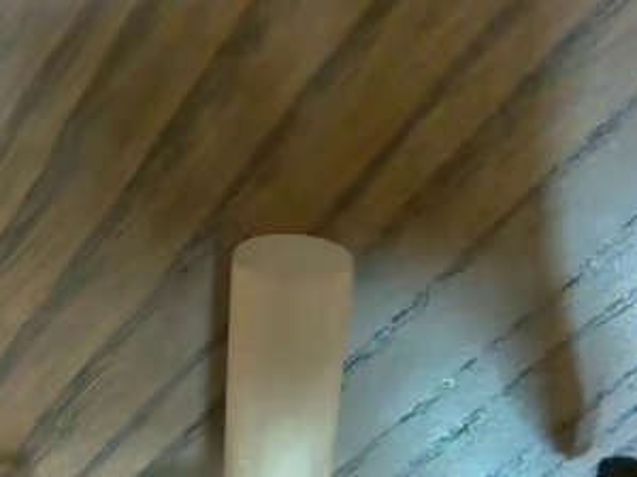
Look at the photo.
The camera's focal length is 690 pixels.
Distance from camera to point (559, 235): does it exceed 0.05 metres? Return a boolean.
true
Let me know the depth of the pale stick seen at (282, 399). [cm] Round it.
9 centimetres
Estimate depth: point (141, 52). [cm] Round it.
8 centimetres
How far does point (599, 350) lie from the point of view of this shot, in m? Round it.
0.10 metres
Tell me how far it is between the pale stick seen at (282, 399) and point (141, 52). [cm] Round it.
5 centimetres
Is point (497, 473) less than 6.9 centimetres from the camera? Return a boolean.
false
